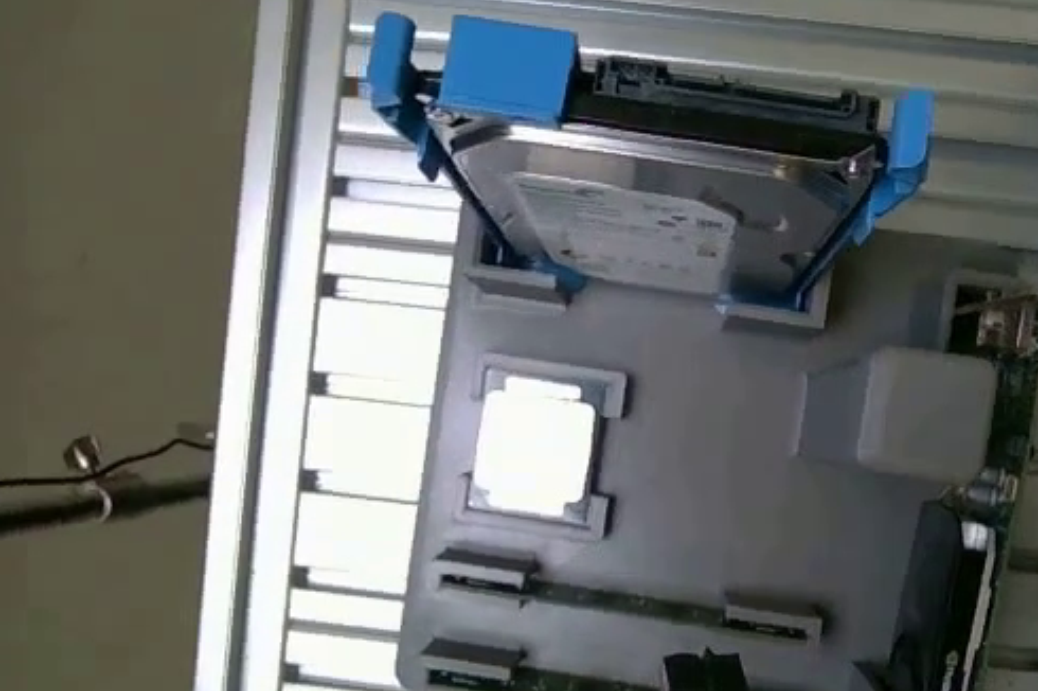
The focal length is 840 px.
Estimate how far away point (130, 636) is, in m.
1.193
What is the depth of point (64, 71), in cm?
118.8
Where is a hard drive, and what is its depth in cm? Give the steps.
Pixel: (625, 172)
Endpoints: (400, 132), (881, 215)
Size in the image = √((881 - 400)² + (215 - 132)²) = 488 px
Actual size ≈ 11.3 cm
Depth = focal length · actual size / size in the image = 840 · 11.3 / 488 = 19.5 cm
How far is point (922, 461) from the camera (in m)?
0.186
